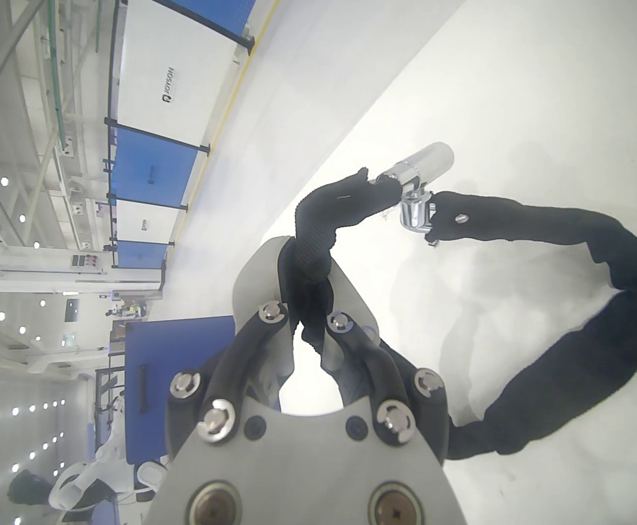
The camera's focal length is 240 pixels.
The depth of the black fabric-sleeved lock @ (550,378) is 14.5 cm.
The nearer to the camera, of point (145,139) and point (216,328), is point (216,328).
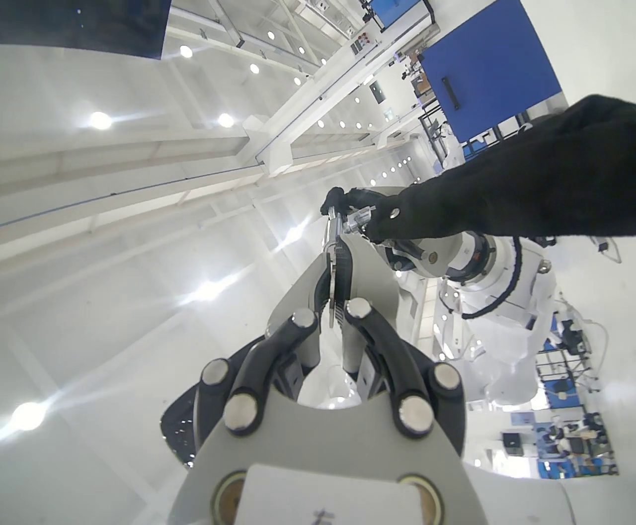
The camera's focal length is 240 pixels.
The depth of point (112,416) is 165.1 cm.
The nearer to the camera, of point (262,374) and point (254,258), is point (262,374).
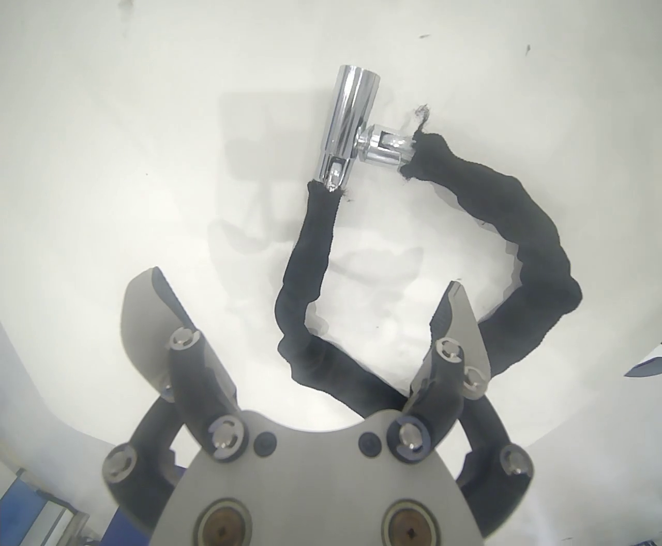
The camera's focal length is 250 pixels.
The depth of point (463,314) is 10.3 cm.
The nearer to the camera, of the cylinder @ (348,126) and point (589,306), is the cylinder @ (348,126).
